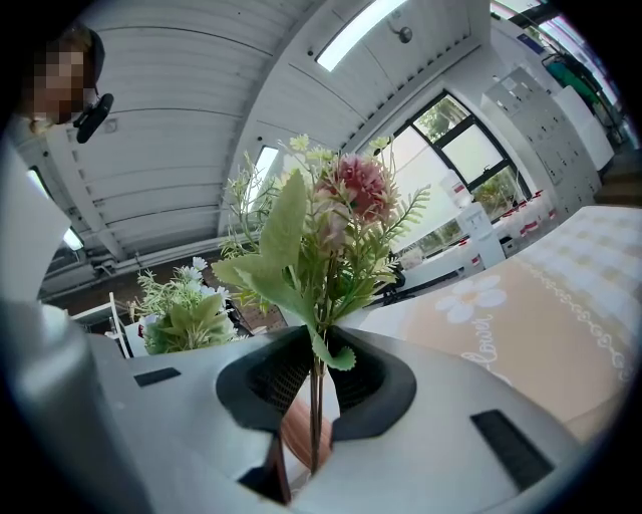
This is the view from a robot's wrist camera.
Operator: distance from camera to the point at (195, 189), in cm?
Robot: 172.0
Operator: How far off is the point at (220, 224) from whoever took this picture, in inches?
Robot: 97.7
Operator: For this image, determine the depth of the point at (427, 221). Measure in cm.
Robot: 228.5
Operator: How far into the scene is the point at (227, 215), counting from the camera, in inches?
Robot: 95.4
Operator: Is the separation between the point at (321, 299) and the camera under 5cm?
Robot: Nope
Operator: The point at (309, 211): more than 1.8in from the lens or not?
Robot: Yep
